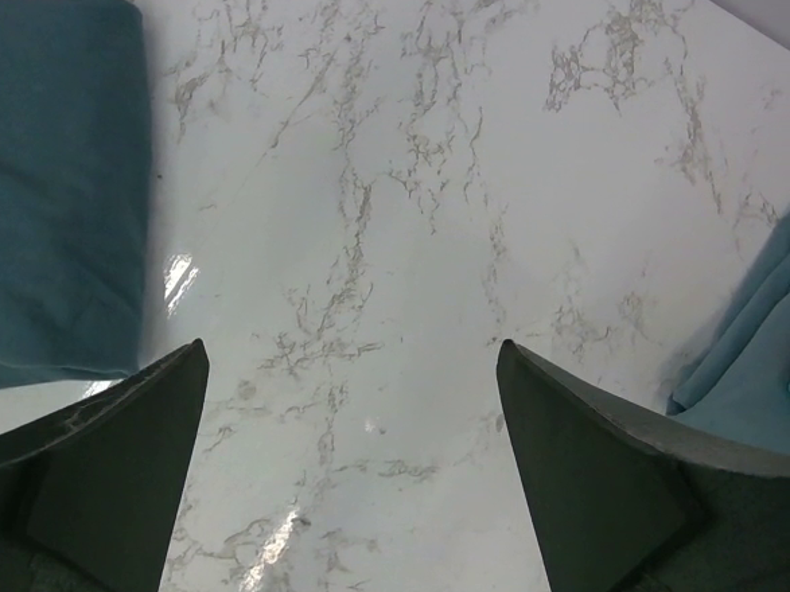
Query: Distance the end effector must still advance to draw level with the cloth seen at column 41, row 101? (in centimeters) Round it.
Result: 21
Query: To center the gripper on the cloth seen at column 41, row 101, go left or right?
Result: left
